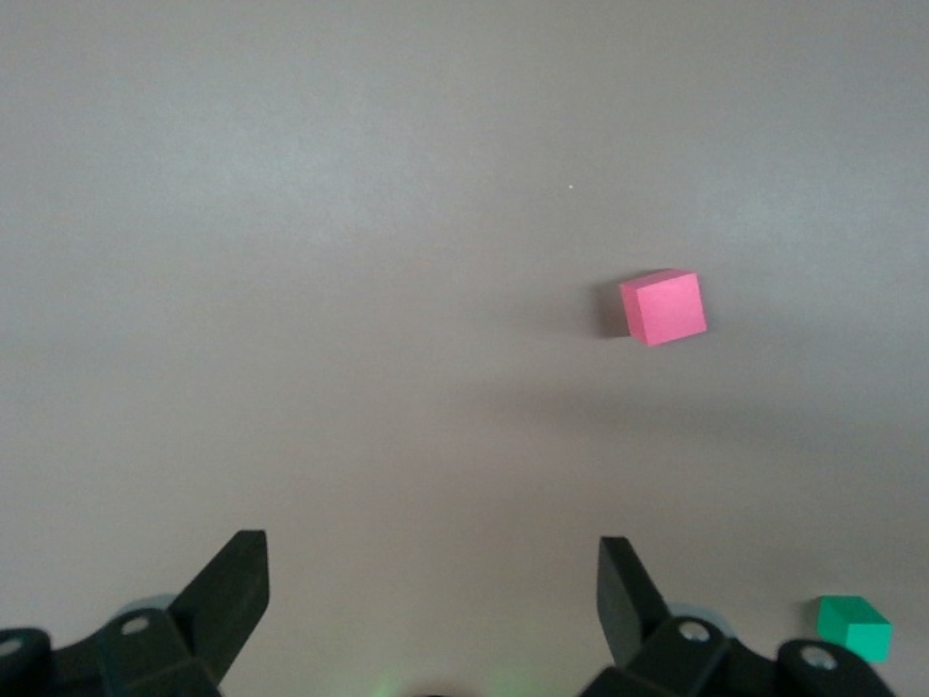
Question: Along the tool's pointing axis, how far past the tip is the red cube located at (662,304)? Give it in cm. Reply in plain English.
Answer: Moving straight along its axis, the tool tip reaches the level of the red cube located at (662,304) after 38.7 centimeters.

Question: The red cube located at (662,304) sideways from the fingers: how far? Give it in cm. Reply in plain English.
Answer: Centering the tool tip on the red cube located at (662,304) calls for a sideways translation of 19.7 centimeters to the right.

Question: Please report the up or down distance, in the wrist camera image, between the gripper's pointing line and the red cube located at (662,304). Give it in cm. Reply in plain English.
Answer: Measured in the wrist cam image, the red cube located at (662,304)'s vertical distance from the end effector's aim line is 7.7 centimeters up.

